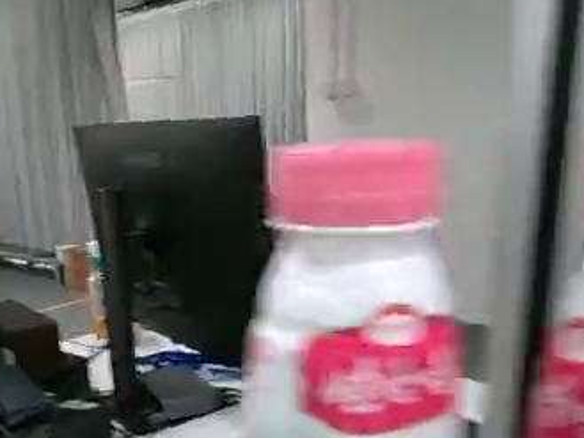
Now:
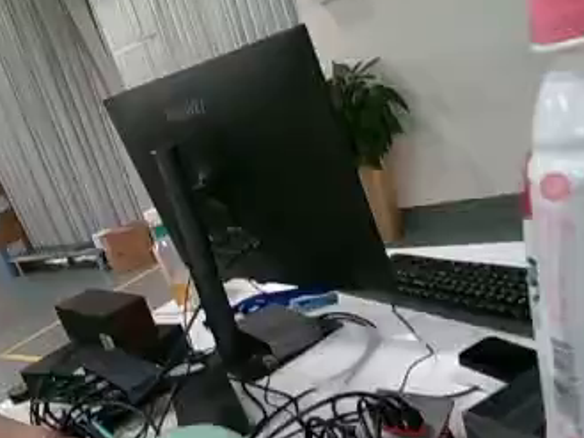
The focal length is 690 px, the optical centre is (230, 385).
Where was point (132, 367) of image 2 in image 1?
[21, 389]
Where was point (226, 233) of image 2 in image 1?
[151, 285]
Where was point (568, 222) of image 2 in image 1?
[269, 385]
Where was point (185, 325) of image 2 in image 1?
[89, 361]
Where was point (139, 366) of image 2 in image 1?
[29, 389]
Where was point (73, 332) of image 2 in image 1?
out of view
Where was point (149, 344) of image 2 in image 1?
[46, 372]
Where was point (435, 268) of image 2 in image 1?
hidden
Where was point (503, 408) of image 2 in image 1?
out of view
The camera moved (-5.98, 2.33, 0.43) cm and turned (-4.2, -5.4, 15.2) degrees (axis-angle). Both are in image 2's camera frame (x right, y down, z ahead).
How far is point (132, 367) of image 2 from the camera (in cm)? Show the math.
Same point in image 1: (21, 389)
Lens distortion: small
Without the rotation = (21, 389) rotated by (4.2, 5.4, -15.2) degrees = (91, 384)
Disparity in x = 91 - 132 = -41 px
Pixels from centre = 91 - 230 = -139 px
Depth = (focal length × move right - pixels from centre × move ahead) / disparity = (690 × (-5.98) - (-139) × 0.43) / (-41) = (-4126.2 - (-59.77)) / (-41) = -4066.43 / (-41) = 99.2 cm
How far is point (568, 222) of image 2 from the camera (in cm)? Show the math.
Same point in image 1: (269, 385)
Lens distortion: small
Without the rotation = (269, 385) rotated by (4.2, 5.4, -15.2) degrees = (326, 316)
Disparity in x = 326 - 568 = -242 px
Pixels from centre = 326 - 230 = 96 px
Depth = (focal length × move right - pixels from centre × move ahead) / disparity = (690 × (-5.98) - 96 × 0.43) / (-242) = (-4126.2 - 41.28) / (-242) = -4167.48 / (-242) = 17.2 cm
